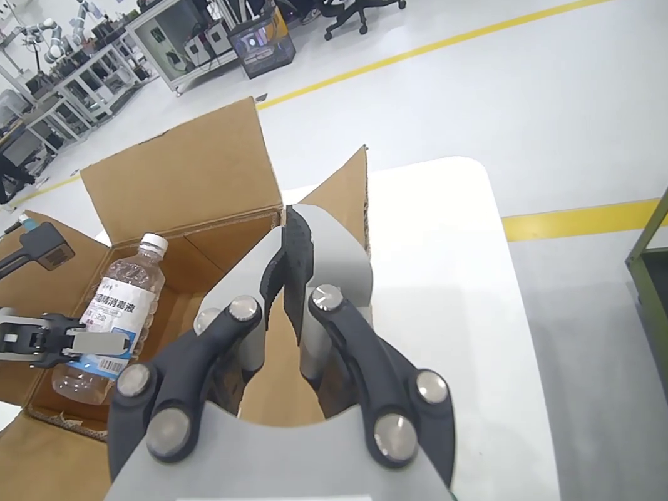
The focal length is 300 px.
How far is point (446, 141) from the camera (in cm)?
133.3
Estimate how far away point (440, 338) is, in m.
0.325
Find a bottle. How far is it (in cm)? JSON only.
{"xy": [123, 303], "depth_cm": 31.2}
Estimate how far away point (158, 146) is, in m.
0.362
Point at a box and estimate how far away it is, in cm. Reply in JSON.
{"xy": [201, 186], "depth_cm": 35.9}
